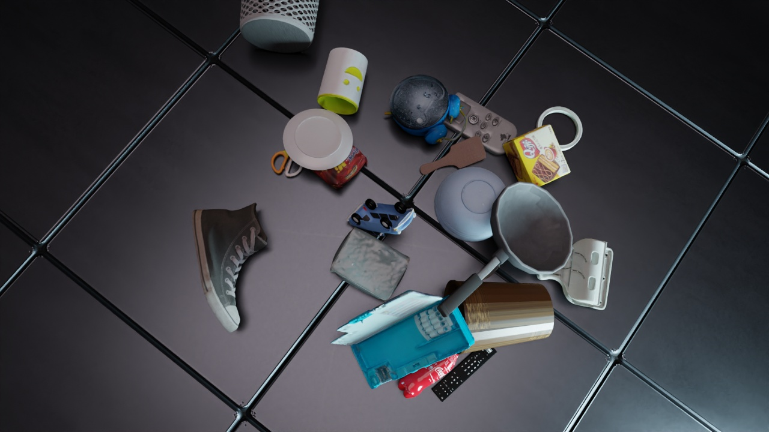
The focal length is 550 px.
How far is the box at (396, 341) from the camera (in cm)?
95.1
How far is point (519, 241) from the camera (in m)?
0.947
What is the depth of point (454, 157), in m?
1.101
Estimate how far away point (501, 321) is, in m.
0.935
